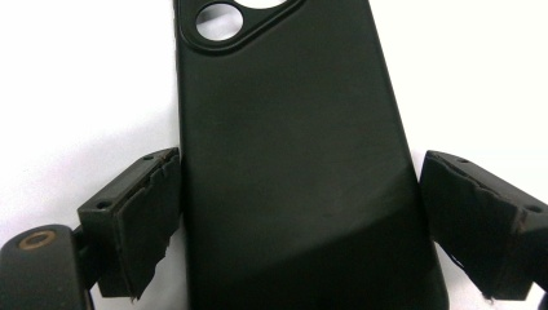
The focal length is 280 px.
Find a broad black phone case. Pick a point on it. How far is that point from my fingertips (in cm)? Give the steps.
Where the fingertips would meet: pixel (298, 173), depth ≈ 11.4 cm
Broad black phone case: pixel (305, 220), depth ≈ 8.5 cm
Ahead = object depth - fingertip depth = 8.5 - 11.4 = -2.9 cm
Right of the fingertips ≈ 0.0 cm
Down from the fingertips ≈ 1.2 cm
Straight-line distance = √(ahead² + right² + down²) = √((-2.9)² + 0.0² + 1.2²) = 3.1 cm
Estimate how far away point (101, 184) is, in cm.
10.1
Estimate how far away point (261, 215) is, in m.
0.086
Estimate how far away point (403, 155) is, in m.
0.089
